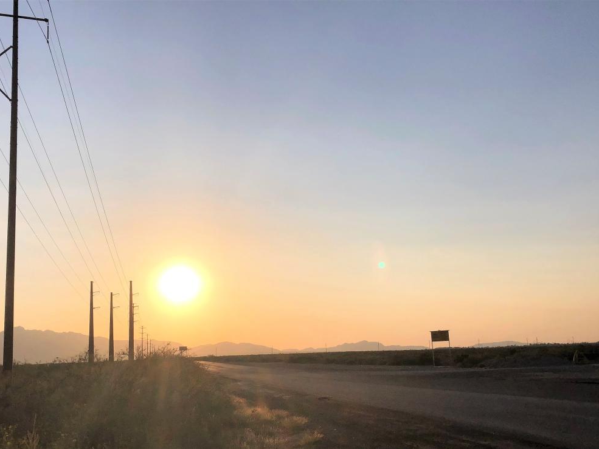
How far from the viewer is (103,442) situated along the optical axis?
12.7m

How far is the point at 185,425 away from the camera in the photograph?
15.1m

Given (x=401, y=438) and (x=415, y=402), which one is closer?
(x=401, y=438)

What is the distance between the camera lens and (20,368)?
28059 mm

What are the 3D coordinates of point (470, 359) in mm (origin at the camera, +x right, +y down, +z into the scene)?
(19130, 15161, 68069)

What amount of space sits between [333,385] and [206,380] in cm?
1031

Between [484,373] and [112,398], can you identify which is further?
[484,373]

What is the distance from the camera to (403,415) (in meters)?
19.8

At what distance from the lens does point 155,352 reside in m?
32.5

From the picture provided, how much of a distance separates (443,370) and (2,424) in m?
41.9

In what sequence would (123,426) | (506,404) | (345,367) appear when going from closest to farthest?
(123,426)
(506,404)
(345,367)

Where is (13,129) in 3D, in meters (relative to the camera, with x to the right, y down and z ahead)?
(-11.48, -3.82, 23.73)

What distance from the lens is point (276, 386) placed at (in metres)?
38.5

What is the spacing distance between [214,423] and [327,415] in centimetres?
546

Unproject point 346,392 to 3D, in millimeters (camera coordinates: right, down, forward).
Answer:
(2368, 8532, 30718)

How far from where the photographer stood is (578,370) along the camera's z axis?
4250cm

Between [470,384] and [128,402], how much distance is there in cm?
2206

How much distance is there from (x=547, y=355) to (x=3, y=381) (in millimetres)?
58780

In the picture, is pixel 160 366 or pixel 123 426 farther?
pixel 160 366

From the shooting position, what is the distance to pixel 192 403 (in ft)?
62.9

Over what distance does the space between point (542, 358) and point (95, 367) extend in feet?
158

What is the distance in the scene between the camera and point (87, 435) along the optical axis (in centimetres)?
1289

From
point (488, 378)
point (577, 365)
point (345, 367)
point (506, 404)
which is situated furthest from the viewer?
point (345, 367)
